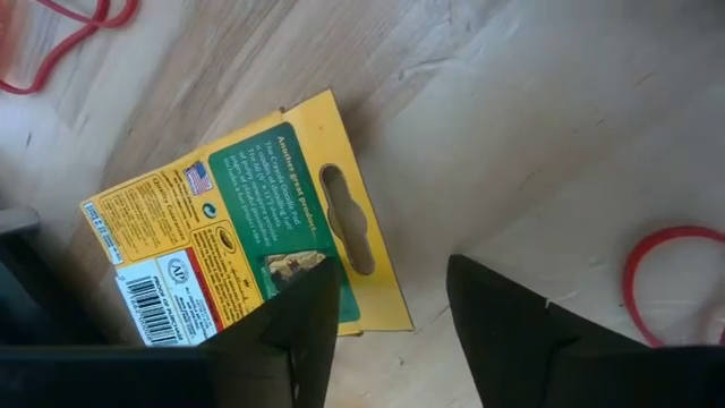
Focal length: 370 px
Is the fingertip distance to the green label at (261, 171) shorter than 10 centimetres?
Yes

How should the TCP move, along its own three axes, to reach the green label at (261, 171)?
4.0 centimetres left, then 2.9 centimetres up, then 0.5 centimetres forward

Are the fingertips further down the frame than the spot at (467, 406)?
No

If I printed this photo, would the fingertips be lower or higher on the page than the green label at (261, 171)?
Lower

